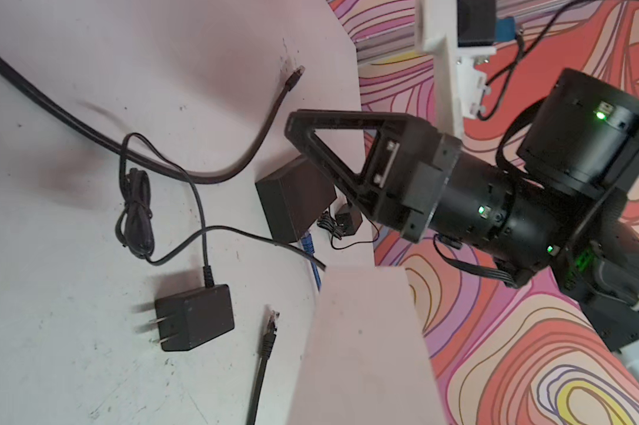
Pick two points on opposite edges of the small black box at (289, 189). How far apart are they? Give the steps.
Real span ~ 7.1 cm
Opposite edges: (278, 170), (311, 225)
Span in the image = sqrt((311 - 278)**2 + (225 - 170)**2) = 64 px
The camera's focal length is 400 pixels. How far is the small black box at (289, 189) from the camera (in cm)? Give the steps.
Distance from the camera = focal length * real span / span in the image = 400 * 7.1 / 64 = 44.4 cm
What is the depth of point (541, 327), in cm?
71.2
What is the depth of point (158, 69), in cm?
29.5
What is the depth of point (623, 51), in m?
0.697
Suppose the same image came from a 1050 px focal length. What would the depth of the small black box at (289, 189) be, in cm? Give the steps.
Distance from the camera = focal length * real span / span in the image = 1050 * 7.1 / 64 = 116.5 cm
